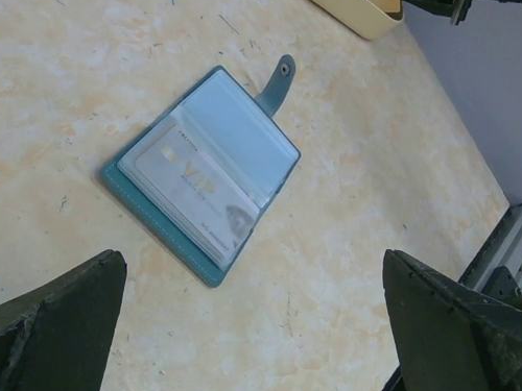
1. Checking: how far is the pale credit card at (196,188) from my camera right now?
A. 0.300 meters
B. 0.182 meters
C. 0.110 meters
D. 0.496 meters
A. 0.300 meters
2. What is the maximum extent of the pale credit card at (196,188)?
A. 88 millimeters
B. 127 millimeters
A. 88 millimeters
